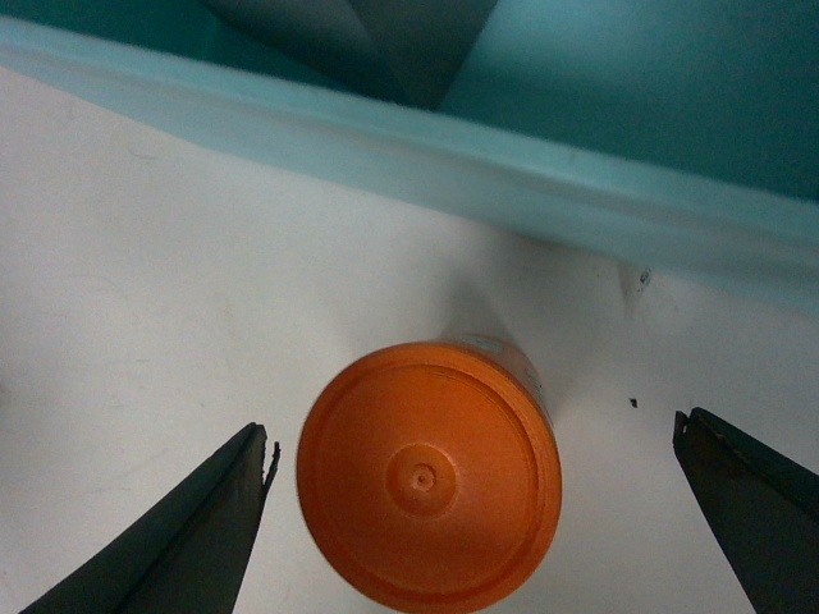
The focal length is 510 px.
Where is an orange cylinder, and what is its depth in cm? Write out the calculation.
Position in the image: (428, 463)
Opposite edges: (299, 500), (557, 457)
Size in the image = √((557 − 299)² + (500 − 457)²) = 262 px
True size ≈ 4.6 cm
Distance from the camera = focal length × true size / size in the image = 510 × 4.6 / 262 = 9.0 cm
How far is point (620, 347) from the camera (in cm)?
15.4
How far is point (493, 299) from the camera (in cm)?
16.3
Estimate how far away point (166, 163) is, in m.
0.189
